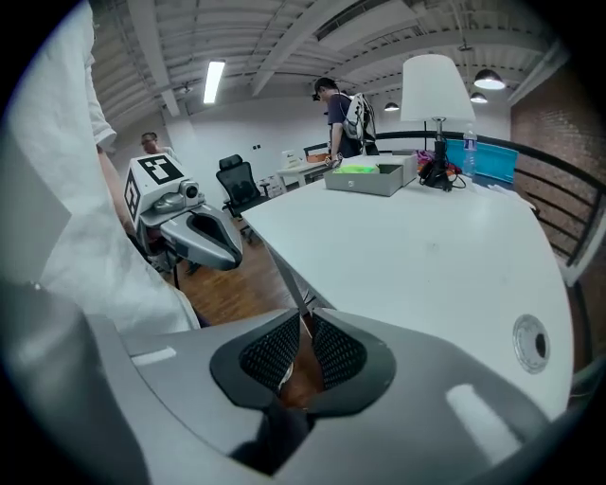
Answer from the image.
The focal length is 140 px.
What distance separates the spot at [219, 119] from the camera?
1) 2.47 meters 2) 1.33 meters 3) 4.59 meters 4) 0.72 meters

1)

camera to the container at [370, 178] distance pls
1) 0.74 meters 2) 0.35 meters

2)

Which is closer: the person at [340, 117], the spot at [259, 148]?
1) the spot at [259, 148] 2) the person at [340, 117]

2)

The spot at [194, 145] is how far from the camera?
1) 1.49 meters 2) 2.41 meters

2)

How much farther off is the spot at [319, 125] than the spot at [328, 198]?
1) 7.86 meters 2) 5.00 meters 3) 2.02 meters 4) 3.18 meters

4)

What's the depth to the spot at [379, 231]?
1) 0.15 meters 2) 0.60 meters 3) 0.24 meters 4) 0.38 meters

3)

